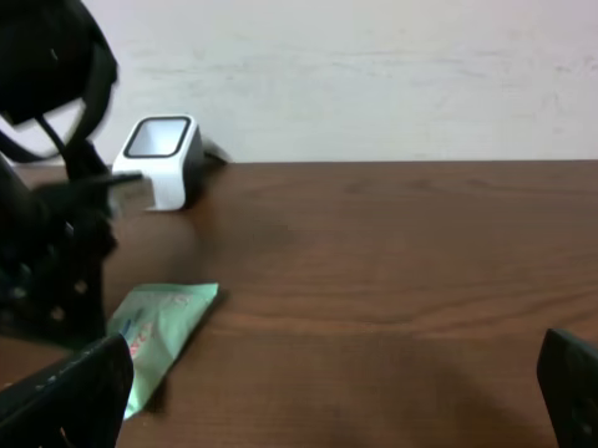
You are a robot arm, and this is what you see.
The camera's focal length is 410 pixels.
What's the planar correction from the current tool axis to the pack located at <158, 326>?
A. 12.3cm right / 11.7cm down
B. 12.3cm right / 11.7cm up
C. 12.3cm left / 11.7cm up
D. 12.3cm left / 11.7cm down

D. 12.3cm left / 11.7cm down

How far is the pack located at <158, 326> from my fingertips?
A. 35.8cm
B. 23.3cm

B. 23.3cm

